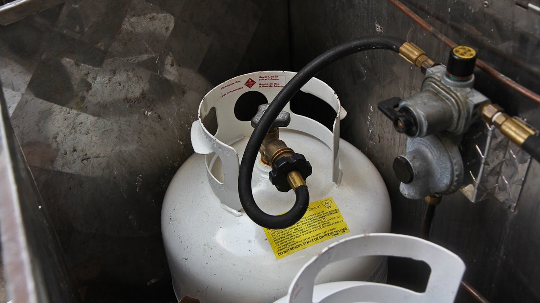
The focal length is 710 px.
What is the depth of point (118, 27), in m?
1.001
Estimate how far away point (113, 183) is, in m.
1.120
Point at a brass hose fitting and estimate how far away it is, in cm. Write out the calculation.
Location: (506, 124)
Edge pixels: (481, 107), (527, 138)
Size in the image = sqrt((527 - 481)**2 + (138 - 107)**2) = 55 px
True size ~ 5.7 cm
Depth = focal length * true size / size in the image = 710 * 5.7 / 55 = 73.6 cm
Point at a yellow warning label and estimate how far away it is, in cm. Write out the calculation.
Location: (309, 229)
Edge pixels: (272, 247), (340, 212)
Size in the image = sqrt((340 - 272)**2 + (247 - 212)**2) = 76 px
True size ~ 10.2 cm
Depth = focal length * true size / size in the image = 710 * 10.2 / 76 = 95.3 cm
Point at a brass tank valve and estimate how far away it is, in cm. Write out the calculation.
Location: (281, 154)
Edge pixels: (260, 105), (295, 189)
Size in the image = sqrt((295 - 260)**2 + (189 - 105)**2) = 91 px
True size ~ 11.8 cm
Depth = focal length * true size / size in the image = 710 * 11.8 / 91 = 92.1 cm
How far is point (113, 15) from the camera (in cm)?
98.8
